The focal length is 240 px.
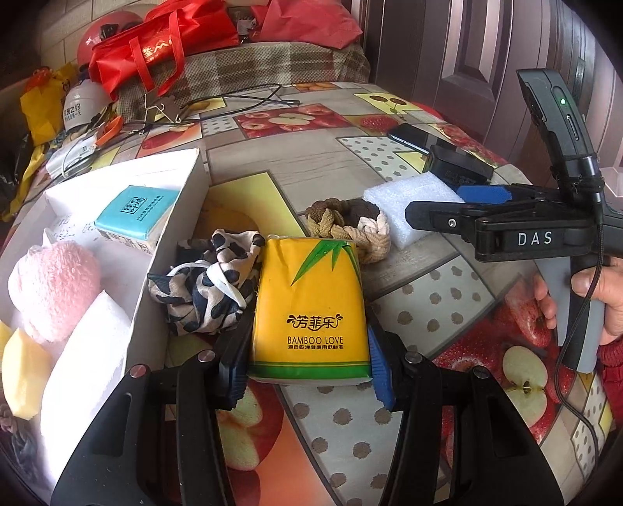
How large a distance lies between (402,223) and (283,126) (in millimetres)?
233

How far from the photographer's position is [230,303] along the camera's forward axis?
0.103m

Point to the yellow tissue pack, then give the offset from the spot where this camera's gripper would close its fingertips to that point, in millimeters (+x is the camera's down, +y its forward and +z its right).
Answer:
[310,311], offset (-11, -32, 1)

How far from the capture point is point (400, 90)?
0.641 m

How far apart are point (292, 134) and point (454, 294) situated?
0.257m

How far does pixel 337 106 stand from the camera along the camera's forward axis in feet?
1.229

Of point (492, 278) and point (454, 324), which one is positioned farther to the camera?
point (492, 278)

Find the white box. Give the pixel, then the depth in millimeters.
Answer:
(171,241), 121 millimeters

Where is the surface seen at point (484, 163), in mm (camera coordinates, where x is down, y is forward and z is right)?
(-135, 264, 258)

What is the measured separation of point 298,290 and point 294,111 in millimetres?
350

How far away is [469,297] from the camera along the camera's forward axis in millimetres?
138

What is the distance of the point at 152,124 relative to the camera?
1.090ft

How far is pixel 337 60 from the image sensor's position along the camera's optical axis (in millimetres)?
499

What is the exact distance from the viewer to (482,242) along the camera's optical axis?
0.288 ft

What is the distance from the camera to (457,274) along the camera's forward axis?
151mm

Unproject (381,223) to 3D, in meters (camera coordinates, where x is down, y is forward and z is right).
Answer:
(-0.021, 0.152, 0.048)

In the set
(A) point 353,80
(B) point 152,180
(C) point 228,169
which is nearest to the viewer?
(B) point 152,180

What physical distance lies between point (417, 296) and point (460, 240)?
78 millimetres

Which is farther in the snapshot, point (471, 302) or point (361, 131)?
point (361, 131)
